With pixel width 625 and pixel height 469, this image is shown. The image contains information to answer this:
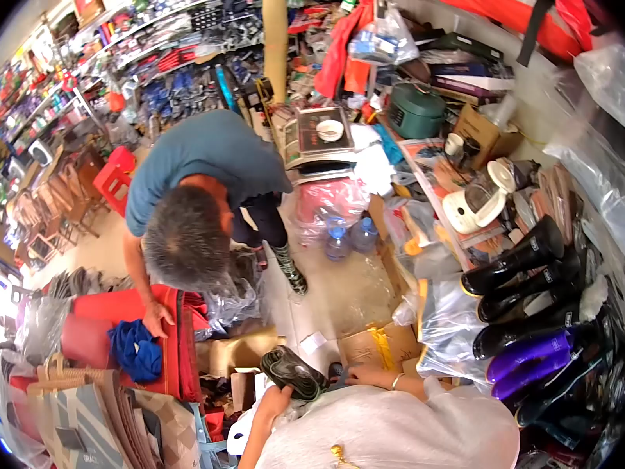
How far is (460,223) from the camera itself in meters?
0.752

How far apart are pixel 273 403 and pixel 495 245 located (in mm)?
900

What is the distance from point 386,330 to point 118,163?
2615 millimetres

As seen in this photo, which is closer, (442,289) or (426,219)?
(442,289)

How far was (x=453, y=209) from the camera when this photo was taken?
762 millimetres

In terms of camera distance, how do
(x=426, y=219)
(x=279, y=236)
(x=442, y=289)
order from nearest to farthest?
(x=442, y=289) → (x=426, y=219) → (x=279, y=236)

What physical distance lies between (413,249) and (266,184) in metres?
0.720

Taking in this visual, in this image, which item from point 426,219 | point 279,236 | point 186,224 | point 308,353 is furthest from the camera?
point 308,353

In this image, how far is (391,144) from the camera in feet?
3.623

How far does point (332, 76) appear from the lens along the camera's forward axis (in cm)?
93.2

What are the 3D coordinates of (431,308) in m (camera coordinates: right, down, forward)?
(0.453, 0.281, 0.805)

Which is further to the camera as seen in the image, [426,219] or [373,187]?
[373,187]

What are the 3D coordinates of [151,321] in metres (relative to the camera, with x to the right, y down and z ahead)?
(-0.488, 0.264, 0.573)

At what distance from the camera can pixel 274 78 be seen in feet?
6.808

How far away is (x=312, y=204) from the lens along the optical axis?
4.112 feet

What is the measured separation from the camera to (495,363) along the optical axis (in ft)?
1.581

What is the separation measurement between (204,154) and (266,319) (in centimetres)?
105.9

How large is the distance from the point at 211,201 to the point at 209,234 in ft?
0.231

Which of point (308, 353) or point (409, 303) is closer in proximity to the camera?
point (409, 303)

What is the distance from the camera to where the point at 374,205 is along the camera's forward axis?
123.5 cm

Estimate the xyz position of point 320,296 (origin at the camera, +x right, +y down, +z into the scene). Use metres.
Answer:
(0.052, 0.376, 1.425)

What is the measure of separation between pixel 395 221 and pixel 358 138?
0.438m

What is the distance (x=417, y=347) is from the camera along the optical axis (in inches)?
36.08
